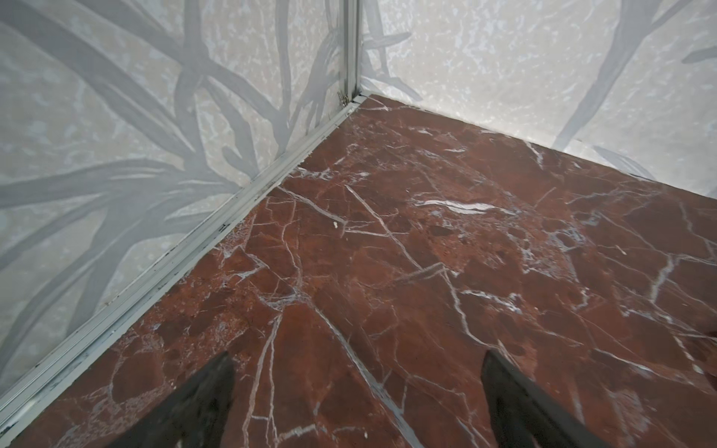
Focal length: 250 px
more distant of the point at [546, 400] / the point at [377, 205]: The point at [377, 205]
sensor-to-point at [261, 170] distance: 41 centimeters
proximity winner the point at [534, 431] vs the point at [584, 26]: The point at [534, 431]
